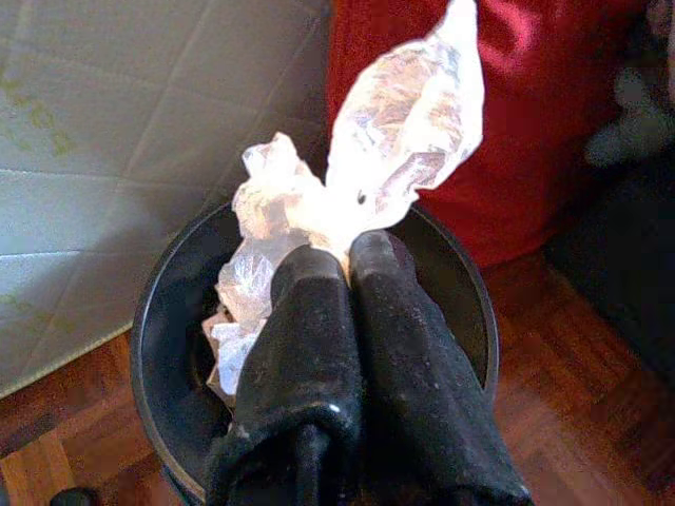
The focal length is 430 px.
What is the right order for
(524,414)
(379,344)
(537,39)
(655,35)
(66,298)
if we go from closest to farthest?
(379,344)
(537,39)
(655,35)
(66,298)
(524,414)

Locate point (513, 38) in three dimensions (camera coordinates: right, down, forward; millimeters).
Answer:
(123, -146, 292)

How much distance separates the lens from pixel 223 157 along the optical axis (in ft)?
1.50

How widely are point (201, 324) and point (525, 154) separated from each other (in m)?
0.37

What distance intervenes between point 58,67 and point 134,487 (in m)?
0.50

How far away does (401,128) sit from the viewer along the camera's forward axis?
0.11 m

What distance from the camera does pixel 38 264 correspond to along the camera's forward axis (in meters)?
0.42

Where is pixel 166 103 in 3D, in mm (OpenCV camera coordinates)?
(-141, -124, 359)

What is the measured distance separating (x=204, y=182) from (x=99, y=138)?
0.13 m

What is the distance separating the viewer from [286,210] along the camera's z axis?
0.11 metres

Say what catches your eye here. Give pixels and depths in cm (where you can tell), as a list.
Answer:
- bin [158, 327]: 36.7 cm
- crumpled clear plastic wrapper [369, 148]

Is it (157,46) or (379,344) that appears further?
(157,46)

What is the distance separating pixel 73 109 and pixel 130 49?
6.2cm

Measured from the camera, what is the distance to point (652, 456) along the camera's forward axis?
1.880 feet

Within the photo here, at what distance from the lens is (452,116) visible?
10.8 cm

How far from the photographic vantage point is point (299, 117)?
47.6cm

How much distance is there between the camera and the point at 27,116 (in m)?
0.30

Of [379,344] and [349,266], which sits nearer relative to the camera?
[379,344]
